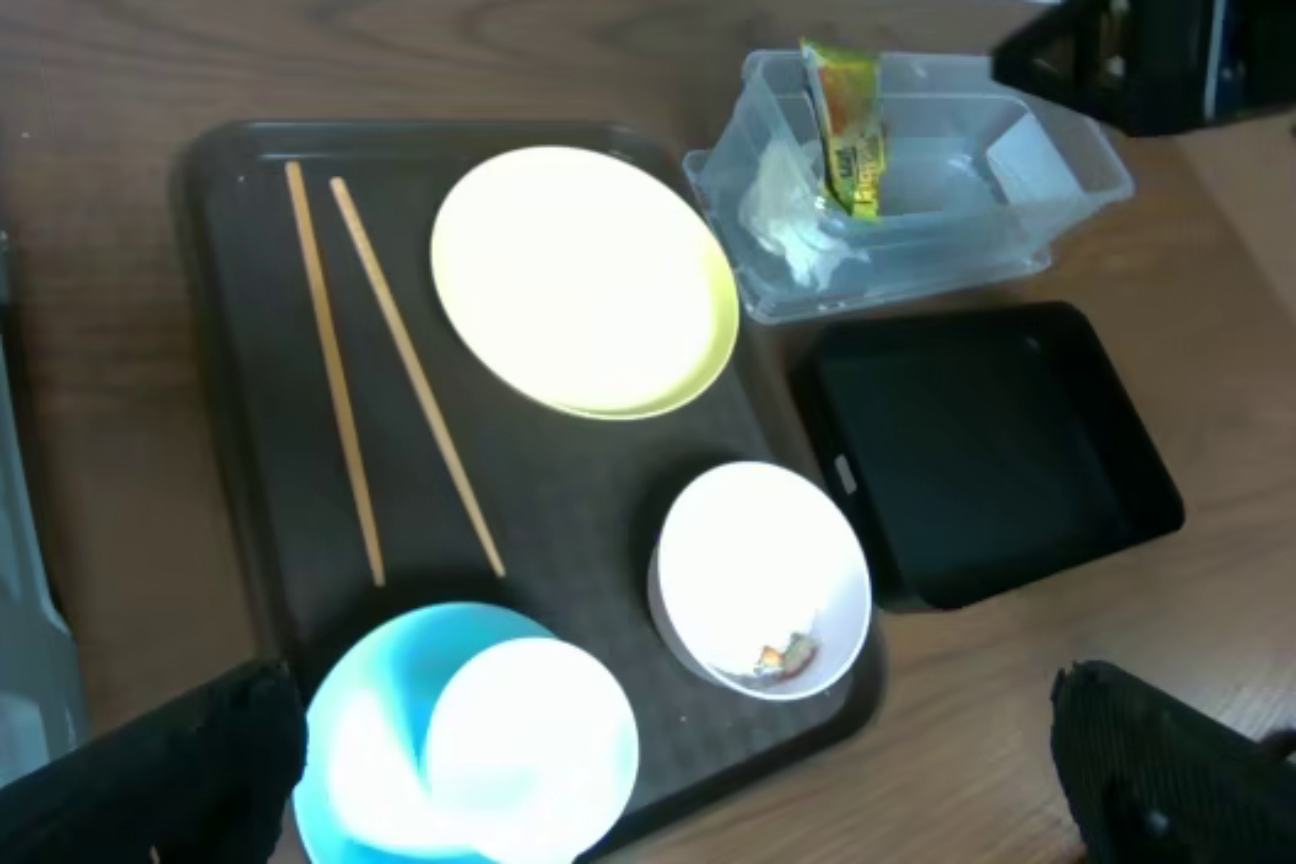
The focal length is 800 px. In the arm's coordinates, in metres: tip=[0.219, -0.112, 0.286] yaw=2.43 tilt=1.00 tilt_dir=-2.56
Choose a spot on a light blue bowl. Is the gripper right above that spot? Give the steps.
Light blue bowl: at (359, 801)
Going straight down, the gripper lands at: (419, 789)
Offset right in the image ≈ -0.013 m
Offset up in the image ≈ -0.002 m
Image right, in the arm's axes = (cos(yaw), sin(yaw)) = (cos(2.43), sin(2.43)) = (-0.757, 0.653)
Image up, in the arm's axes = (-sin(yaw), cos(yaw)) = (-0.653, -0.757)
Move = offset right × image right + offset up × image up = -0.013 × (-0.757, 0.653) + (-0.002) × (-0.653, -0.757) = (0.011, -0.007) m
Goal = tip + move = (0.219, -0.112) + (0.011, -0.007) = (0.230, -0.119) m
Length of the move = √(0.011² + (-0.007)²) = 0.013 m
Lined up (within 0.02 m)? 0.013 < 0.02, so yes
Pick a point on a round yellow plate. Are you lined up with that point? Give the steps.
Round yellow plate: at (582, 276)
Going straight down, the gripper lands at: (419, 789)
Offset right in the image ≈ 0.062 m
Offset up in the image ≈ 0.286 m
Image right, in the arm's axes = (cos(yaw), sin(yaw)) = (cos(2.43), sin(2.43)) = (-0.757, 0.653)
Image up, in the arm's axes = (-sin(yaw), cos(yaw)) = (-0.653, -0.757)
Move = offset right × image right + offset up × image up = 0.062 × (-0.757, 0.653) + 0.286 × (-0.653, -0.757) = (-0.234, -0.176) m
Goal = tip + move = (0.219, -0.112) + (-0.234, -0.176) = (-0.015, -0.288) m
Length of the move = √((-0.234)² + (-0.176)²) = 0.293 m
Lined up (within 0.02 m)? 0.293 ≥ 0.02, so no
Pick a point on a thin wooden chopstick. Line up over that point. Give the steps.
Thin wooden chopstick: at (337, 185)
Going straight down, the gripper lands at: (419, 789)
Offset right in the image ≈ -0.080 m
Offset up in the image ≈ 0.304 m
Image right, in the arm's axes = (cos(yaw), sin(yaw)) = (cos(2.43), sin(2.43)) = (-0.757, 0.653)
Image up, in the arm's axes = (-sin(yaw), cos(yaw)) = (-0.653, -0.757)
Move = offset right × image right + offset up × image up = -0.080 × (-0.757, 0.653) + 0.304 × (-0.653, -0.757) = (-0.138, -0.282) m
Goal = tip + move = (0.219, -0.112) + (-0.138, -0.282) = (0.081, -0.394) m
Length of the move = √((-0.138)² + (-0.282)²) = 0.314 m
Lined up before the move (within 0.02 m)? 0.314 ≥ 0.02, so no
